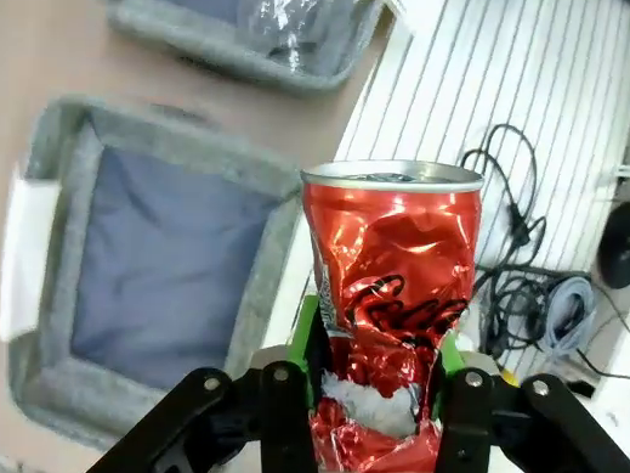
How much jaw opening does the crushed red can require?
4 cm.
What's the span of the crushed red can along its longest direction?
7 cm.
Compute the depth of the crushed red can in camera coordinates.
11 cm.
